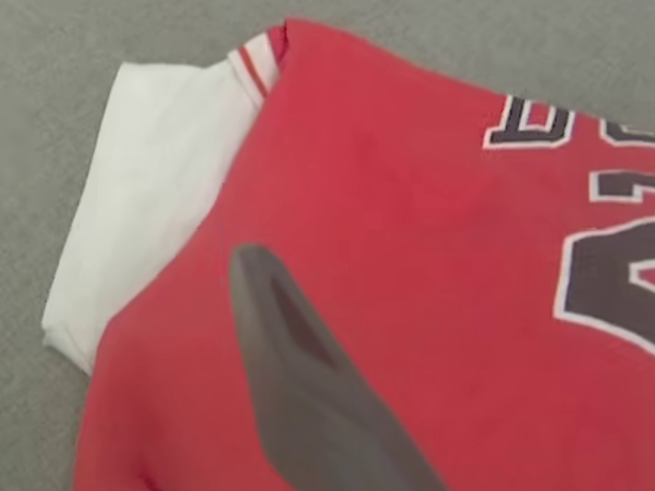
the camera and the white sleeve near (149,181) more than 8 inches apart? Yes
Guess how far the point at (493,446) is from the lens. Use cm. 19.9 centimetres
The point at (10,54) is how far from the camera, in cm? 28.7 centimetres
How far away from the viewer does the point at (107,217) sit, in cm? 24.4 centimetres
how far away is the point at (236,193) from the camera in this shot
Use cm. 25.4 centimetres
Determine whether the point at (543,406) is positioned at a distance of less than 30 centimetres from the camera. Yes
